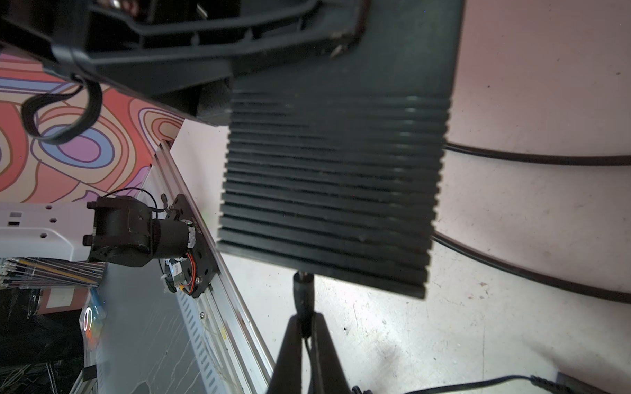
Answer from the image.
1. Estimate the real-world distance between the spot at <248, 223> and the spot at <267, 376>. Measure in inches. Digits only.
11.4
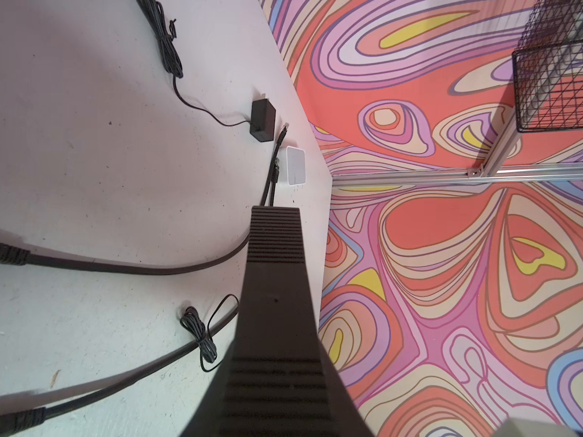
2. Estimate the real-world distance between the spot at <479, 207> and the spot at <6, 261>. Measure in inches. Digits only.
37.3
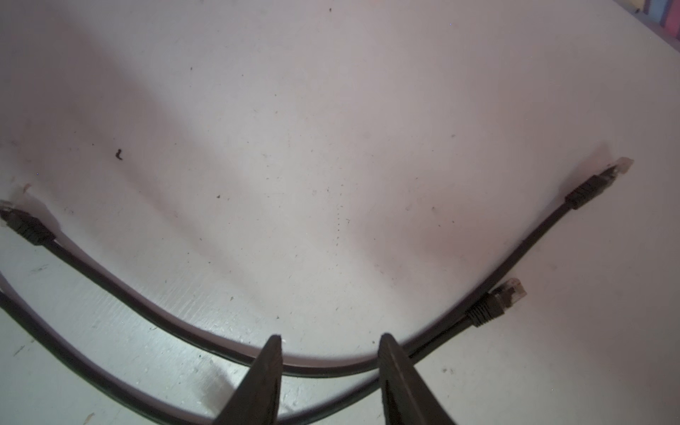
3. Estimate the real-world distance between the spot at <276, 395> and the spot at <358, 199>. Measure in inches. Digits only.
4.9
